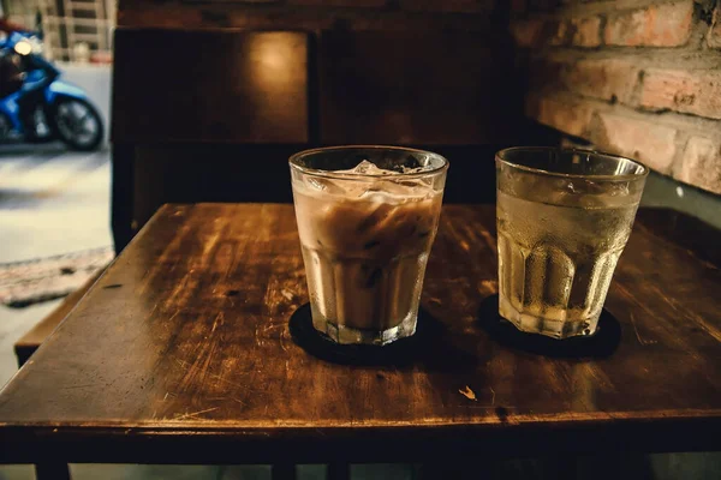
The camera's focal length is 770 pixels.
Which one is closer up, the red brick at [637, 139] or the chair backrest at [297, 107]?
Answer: The red brick
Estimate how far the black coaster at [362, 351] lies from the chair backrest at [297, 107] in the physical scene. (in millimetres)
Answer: 659 mm
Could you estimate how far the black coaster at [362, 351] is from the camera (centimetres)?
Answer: 47.8 cm
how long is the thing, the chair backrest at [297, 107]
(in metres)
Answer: 0.575 m
